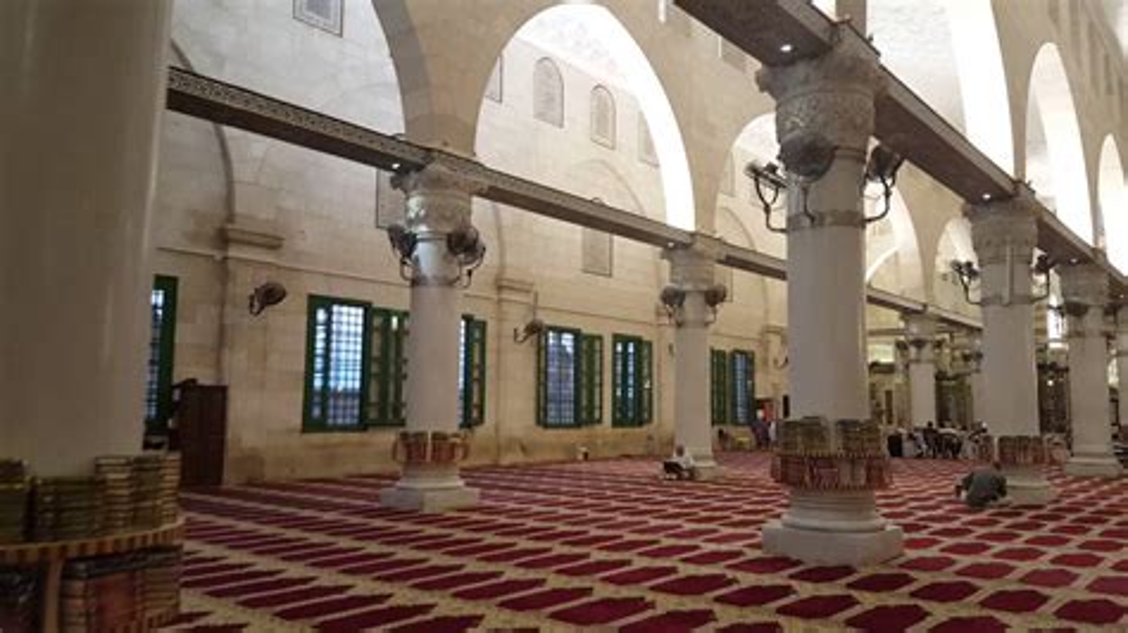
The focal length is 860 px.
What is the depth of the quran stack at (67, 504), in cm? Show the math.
Edge pixels: (31, 509), (104, 510)
Physical size ≈ 18.0 cm
Size in pixels = √((104 − 31)² + (510 − 509)²) = 73 px
Depth = focal length × physical size ÷ size in pixels = 860 × 18.0 ÷ 73 = 212.1 cm
